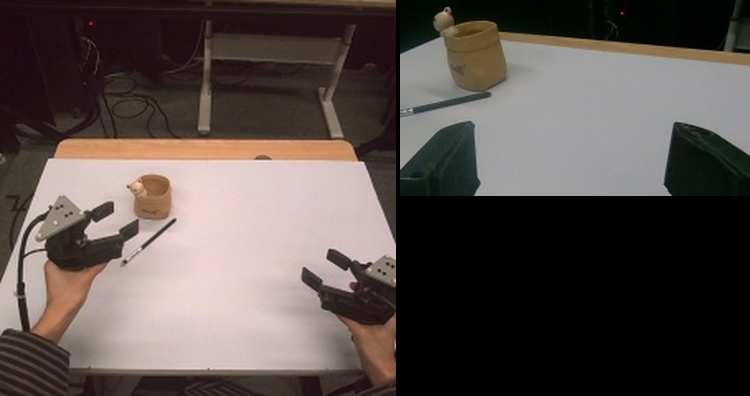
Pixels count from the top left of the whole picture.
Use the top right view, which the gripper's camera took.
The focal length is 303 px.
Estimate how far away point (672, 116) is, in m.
0.30
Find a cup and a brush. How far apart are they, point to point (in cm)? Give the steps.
Cup: pixel (475, 54), depth ≈ 38.6 cm
Brush: pixel (432, 107), depth ≈ 38.8 cm
Difference across the image ≈ 8.7 cm
Depth difference = 38.8 - 38.6 = 0.2 cm
Total distance = √(difference across the image² + depth difference²) = √(8.7² + 0.2²) = 8.7 cm
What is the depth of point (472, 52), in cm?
38.3
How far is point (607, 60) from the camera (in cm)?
44.4
